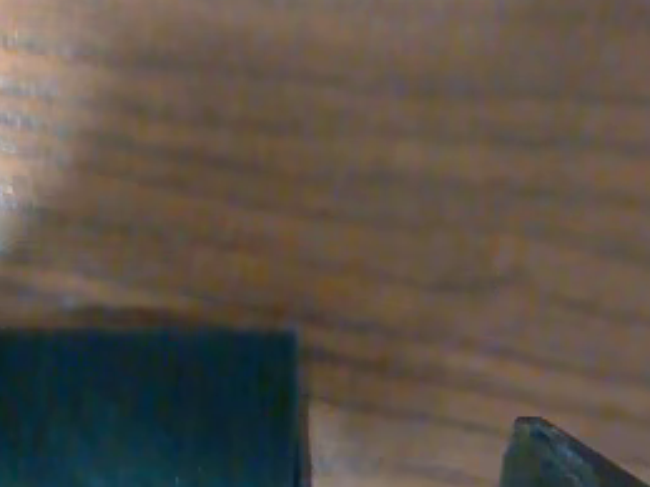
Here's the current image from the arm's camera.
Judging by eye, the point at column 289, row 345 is 12.5 cm from the camera.
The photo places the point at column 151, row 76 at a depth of 11.8 cm.
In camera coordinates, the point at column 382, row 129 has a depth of 12.4 cm.
